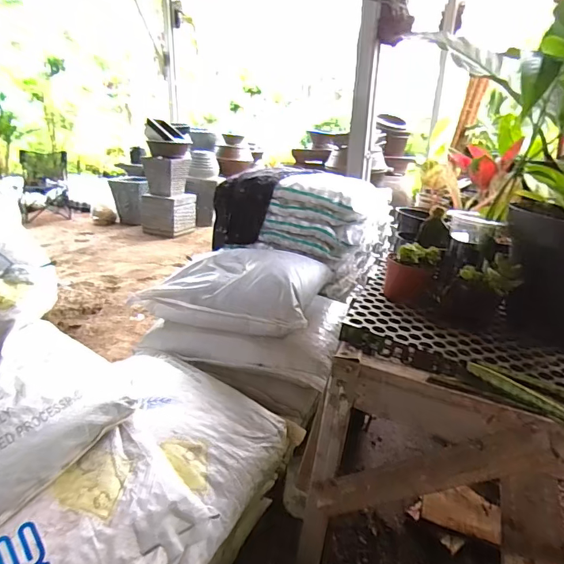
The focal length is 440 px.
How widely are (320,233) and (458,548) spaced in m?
0.84

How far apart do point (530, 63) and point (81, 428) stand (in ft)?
2.77

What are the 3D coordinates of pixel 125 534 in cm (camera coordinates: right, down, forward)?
(-20.1, 32.3, 56.8)

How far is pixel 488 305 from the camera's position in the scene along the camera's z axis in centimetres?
68.6

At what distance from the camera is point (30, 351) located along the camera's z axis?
22.44 inches

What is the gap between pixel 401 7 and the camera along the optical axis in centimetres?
157.0

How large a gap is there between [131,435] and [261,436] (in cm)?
25.7

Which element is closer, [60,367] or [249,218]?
[60,367]

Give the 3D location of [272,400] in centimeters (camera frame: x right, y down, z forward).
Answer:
(-2.4, 27.7, 103.4)

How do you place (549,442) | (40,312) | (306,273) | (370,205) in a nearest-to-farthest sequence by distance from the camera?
(549,442) < (40,312) < (306,273) < (370,205)

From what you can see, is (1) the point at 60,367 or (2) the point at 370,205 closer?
(1) the point at 60,367

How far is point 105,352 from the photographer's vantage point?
1620 millimetres

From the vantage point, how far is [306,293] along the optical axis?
108.6 cm

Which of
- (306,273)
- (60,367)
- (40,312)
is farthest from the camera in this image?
(306,273)

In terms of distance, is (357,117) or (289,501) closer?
(289,501)

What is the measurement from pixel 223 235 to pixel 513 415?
1.04 metres

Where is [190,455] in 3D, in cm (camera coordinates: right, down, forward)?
(-15.1, 28.6, 73.1)

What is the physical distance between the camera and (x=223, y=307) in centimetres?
105.9

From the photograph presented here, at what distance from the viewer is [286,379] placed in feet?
3.36

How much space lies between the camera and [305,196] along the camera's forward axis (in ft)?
4.22

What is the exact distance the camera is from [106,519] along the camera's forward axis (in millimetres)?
563

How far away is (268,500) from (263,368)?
0.29 meters

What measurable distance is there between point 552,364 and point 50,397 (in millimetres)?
676
